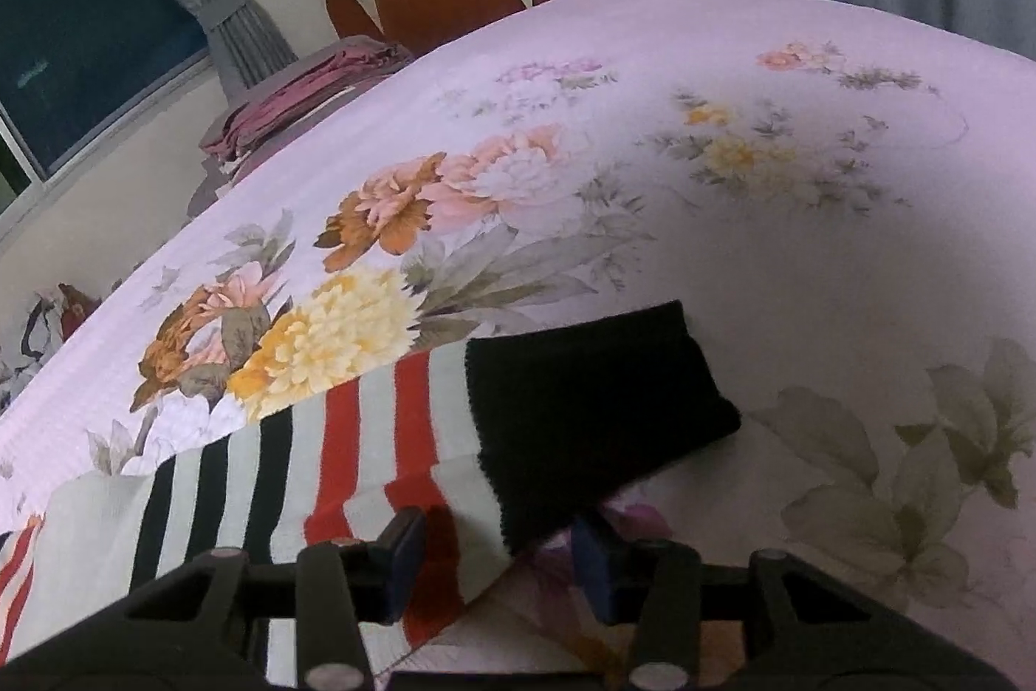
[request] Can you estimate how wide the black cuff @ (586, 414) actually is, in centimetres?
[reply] 8
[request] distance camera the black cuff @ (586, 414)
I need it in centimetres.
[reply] 17
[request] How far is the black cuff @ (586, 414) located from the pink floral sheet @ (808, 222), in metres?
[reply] 0.13
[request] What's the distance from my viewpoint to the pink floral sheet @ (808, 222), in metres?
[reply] 0.20
